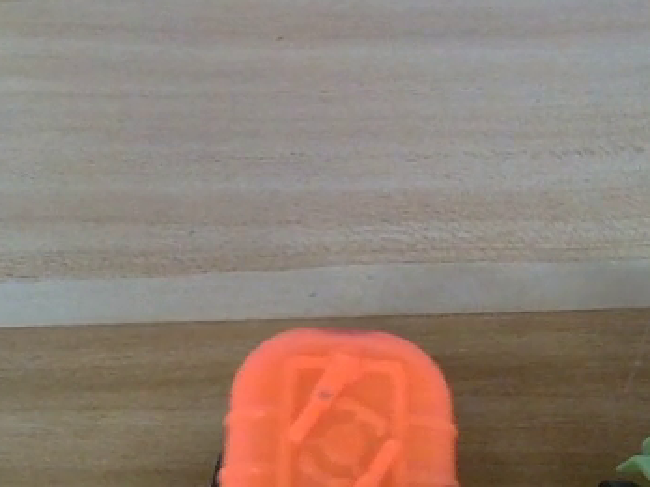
Query: Find the distance between pixel x=439, y=10 and the camera. Tell me briefly.
Result: From where the picture was taken, pixel x=439, y=10 is about 0.162 metres away.
Query: Depth estimate for the orange-topped block @ x=340, y=465, please. Tell me briefly.
Result: The orange-topped block @ x=340, y=465 lies at roughly 0.072 metres from the camera.
Query: distance from camera to pixel x=339, y=327? Tell me briefly.
Result: The camera is separated from pixel x=339, y=327 by 0.121 metres.
Query: If I'm looking through this camera, how far away is pixel x=443, y=21? Tell me briefly.
Result: The distance from the camera to pixel x=443, y=21 is 0.160 metres.
Query: Could you tell me how far apart the orange-topped block @ x=340, y=465 and pixel x=632, y=99 really are? Tell me briefly.
Result: As the crow flies, the orange-topped block @ x=340, y=465 to pixel x=632, y=99 is 0.108 metres.
Query: Pixel x=632, y=99 nearer to the lens than pixel x=254, y=458? Answer yes or no.
Result: no
